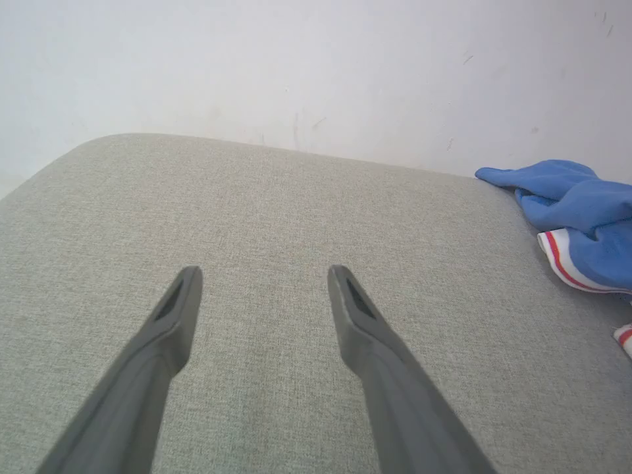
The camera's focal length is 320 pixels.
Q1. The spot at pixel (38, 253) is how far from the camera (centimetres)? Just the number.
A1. 21

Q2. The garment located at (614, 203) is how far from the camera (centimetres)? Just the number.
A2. 22

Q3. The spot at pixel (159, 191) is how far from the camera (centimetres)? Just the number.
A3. 29

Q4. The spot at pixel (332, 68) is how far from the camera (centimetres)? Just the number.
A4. 50

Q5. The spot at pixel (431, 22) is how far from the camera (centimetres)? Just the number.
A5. 46

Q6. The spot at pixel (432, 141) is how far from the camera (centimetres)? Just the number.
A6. 57

